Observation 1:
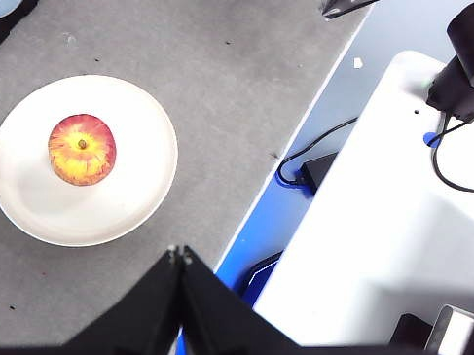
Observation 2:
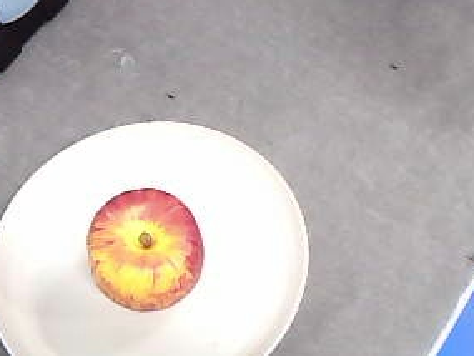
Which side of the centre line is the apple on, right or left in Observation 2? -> left
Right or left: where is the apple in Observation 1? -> left
